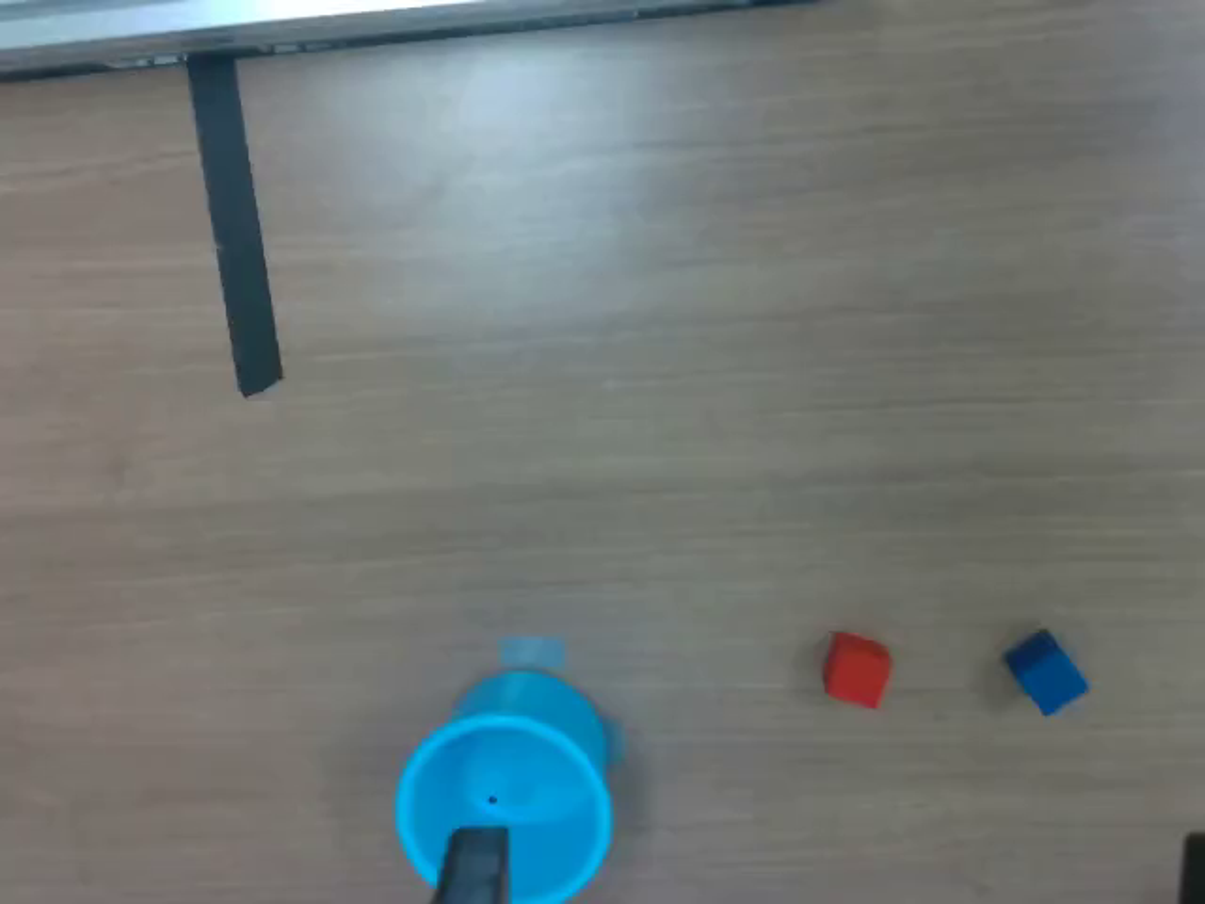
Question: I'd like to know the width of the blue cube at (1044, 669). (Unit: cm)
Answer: about 2.4cm

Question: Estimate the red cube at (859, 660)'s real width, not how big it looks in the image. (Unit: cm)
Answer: about 2.9cm

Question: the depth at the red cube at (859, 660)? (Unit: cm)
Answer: about 54.8cm

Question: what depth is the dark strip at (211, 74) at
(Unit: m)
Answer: about 0.541m

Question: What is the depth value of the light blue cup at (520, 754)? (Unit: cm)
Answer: about 59.3cm

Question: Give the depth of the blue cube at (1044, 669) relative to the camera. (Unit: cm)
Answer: about 54.1cm

